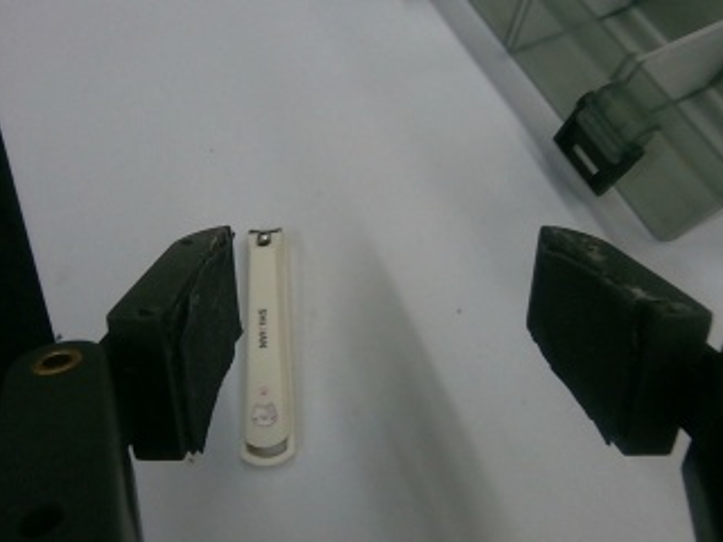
What's the camera depth reading for the point at <267, 294>?
Close to 14.6 cm.
Can you measure the point at <251, 267> to the point at <351, 317>?
Roughly 3.5 cm.
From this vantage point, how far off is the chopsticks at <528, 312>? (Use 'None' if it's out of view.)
None
